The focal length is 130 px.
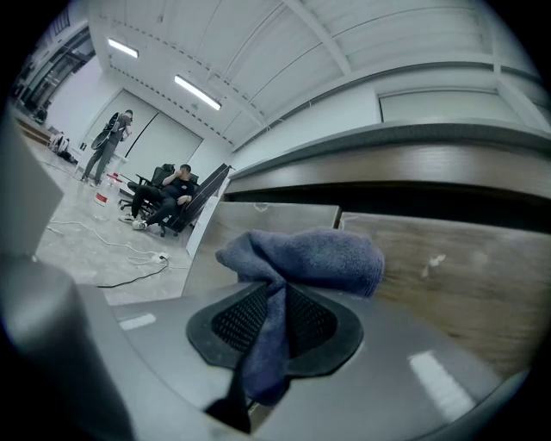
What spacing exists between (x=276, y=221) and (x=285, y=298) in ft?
0.296

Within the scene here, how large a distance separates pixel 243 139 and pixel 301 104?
75.07 inches

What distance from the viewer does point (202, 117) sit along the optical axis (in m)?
2.568

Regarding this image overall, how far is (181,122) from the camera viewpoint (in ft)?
8.032

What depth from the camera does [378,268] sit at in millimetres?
72

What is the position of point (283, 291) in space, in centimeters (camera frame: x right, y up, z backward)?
(0.3, -5.9, -9.8)

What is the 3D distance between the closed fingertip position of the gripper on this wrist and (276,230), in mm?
62

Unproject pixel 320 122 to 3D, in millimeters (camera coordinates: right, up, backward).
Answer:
(441, 1054, -1186)

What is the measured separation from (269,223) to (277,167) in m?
0.106

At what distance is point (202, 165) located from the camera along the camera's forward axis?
3003 millimetres

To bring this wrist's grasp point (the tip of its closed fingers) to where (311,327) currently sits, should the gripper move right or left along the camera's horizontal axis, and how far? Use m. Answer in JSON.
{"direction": "right", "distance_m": 0.027}

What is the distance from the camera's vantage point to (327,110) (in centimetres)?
119.8

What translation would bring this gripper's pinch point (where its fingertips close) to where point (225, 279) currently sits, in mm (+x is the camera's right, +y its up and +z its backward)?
(-81, -44, -81)

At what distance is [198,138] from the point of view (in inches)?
113.11

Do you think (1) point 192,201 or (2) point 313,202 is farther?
(1) point 192,201

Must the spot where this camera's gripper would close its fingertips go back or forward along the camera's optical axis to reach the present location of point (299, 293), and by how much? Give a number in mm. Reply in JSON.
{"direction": "back", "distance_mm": 24}

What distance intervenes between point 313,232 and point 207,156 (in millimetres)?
3966

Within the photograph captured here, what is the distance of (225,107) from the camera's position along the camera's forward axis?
6.951ft

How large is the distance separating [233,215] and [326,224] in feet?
0.661

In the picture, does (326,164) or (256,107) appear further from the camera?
(256,107)

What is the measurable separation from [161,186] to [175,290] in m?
1.730

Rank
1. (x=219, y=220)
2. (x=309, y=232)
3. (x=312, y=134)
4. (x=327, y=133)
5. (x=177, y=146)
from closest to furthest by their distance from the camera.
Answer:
(x=309, y=232) < (x=219, y=220) < (x=327, y=133) < (x=312, y=134) < (x=177, y=146)

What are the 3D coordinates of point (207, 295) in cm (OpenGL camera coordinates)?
(-4.5, -4.7, -6.7)

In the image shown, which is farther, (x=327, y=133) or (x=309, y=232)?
(x=327, y=133)

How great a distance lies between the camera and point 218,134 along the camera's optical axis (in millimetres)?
3117

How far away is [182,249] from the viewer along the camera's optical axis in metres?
1.422

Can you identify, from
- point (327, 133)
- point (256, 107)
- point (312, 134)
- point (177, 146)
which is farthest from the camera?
point (177, 146)
